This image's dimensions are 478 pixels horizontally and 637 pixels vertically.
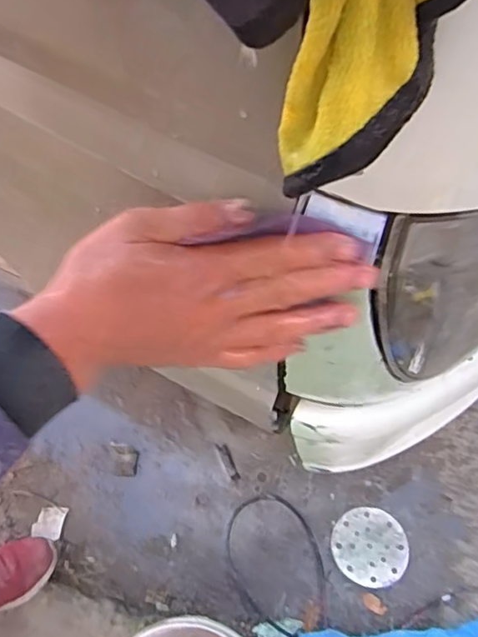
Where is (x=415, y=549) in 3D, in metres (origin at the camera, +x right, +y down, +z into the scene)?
(0.330, 0.433, 1.102)

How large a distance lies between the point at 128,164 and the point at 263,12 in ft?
0.789

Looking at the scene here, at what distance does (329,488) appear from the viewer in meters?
1.164

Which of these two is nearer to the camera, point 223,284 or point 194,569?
point 223,284

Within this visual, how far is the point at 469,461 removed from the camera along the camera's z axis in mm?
1159

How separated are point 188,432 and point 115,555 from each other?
0.284 metres

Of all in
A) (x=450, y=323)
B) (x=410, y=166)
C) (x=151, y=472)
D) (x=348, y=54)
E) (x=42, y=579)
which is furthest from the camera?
(x=151, y=472)

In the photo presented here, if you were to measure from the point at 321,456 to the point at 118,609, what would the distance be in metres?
0.607

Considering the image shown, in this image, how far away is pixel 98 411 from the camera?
1.269m

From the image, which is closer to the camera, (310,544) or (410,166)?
(410,166)

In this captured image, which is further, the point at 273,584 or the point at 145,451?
the point at 145,451

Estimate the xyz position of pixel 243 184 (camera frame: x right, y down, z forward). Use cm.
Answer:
(0.2, -8.2, 34.5)

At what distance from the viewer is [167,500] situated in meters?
1.193

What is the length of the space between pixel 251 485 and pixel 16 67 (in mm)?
966

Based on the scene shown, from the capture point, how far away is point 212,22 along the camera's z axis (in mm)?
247

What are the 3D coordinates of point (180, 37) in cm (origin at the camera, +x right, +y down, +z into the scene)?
(-2.8, -13.2, 26.2)

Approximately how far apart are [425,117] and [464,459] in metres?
1.044

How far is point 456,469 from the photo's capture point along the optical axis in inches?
45.52

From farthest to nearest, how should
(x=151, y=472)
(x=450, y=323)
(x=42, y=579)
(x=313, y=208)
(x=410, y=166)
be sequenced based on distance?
(x=151, y=472) > (x=42, y=579) > (x=450, y=323) > (x=313, y=208) > (x=410, y=166)

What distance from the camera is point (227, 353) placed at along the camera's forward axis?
1.254 feet

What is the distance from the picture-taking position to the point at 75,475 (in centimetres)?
122.4

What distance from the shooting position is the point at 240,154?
324mm

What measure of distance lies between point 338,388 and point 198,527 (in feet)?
2.347
